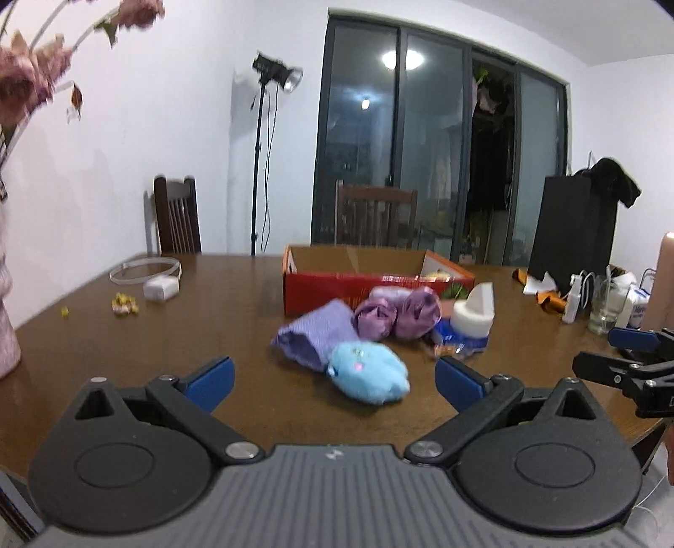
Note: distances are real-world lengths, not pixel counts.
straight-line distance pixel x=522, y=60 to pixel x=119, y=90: 2919 millimeters
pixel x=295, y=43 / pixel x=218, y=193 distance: 1209 millimeters
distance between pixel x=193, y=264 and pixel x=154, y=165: 444 millimeters
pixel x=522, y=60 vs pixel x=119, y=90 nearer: pixel x=119, y=90
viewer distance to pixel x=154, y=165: 871 millimeters
